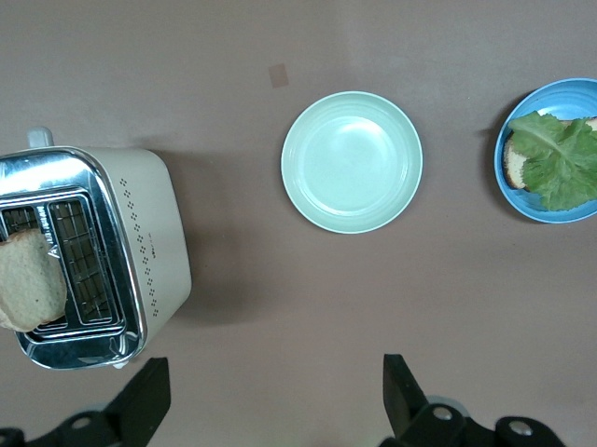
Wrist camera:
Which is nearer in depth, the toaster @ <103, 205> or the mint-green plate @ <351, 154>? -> toaster
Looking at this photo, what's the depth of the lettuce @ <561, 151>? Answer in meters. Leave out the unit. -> 0.479
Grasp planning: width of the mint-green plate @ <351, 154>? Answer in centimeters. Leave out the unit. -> 19.8
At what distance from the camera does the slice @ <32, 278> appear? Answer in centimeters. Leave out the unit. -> 38.1
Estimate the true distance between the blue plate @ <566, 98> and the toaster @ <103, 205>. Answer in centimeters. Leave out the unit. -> 60.8
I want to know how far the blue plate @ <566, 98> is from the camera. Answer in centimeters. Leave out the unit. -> 49.8
